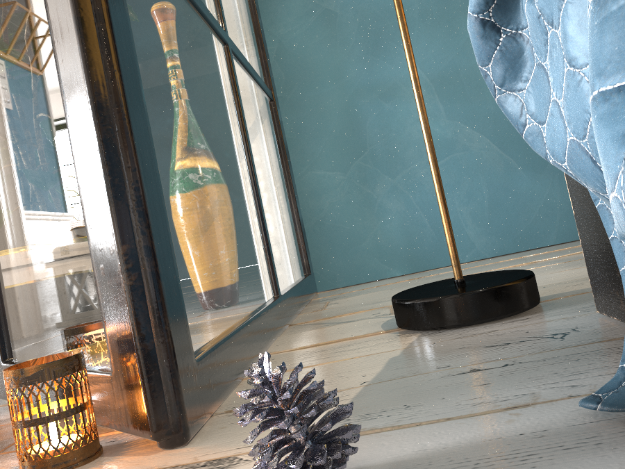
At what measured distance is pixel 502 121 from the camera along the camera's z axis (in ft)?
6.29

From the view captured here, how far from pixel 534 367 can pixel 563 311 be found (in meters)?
0.28

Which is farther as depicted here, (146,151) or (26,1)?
(26,1)

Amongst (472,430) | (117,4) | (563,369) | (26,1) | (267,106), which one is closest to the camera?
(472,430)

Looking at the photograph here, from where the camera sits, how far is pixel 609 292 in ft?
2.41

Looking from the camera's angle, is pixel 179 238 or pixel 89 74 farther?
pixel 179 238

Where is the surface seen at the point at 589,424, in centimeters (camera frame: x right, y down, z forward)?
(20, 14, 45)

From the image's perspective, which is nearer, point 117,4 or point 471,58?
point 117,4

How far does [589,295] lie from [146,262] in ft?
2.24

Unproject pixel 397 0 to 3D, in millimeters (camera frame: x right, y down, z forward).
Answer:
(143, -392, 1009)

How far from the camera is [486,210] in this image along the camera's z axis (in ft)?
6.32

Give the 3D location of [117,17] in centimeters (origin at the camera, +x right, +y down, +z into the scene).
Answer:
(-21, -23, 64)

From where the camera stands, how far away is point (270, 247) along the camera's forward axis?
132 centimetres

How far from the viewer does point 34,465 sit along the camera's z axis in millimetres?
603

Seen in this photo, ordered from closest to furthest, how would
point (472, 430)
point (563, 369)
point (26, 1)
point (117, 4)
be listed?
point (472, 430)
point (563, 369)
point (117, 4)
point (26, 1)

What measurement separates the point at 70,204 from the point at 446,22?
1546 mm

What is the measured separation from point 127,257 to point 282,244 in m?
0.93

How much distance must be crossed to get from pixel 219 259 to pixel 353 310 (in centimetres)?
52

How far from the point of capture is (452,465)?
1.42 ft

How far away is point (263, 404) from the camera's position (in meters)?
0.44

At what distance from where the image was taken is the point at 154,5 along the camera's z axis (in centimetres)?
83

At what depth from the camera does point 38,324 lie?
2.88ft

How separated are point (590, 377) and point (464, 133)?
146cm
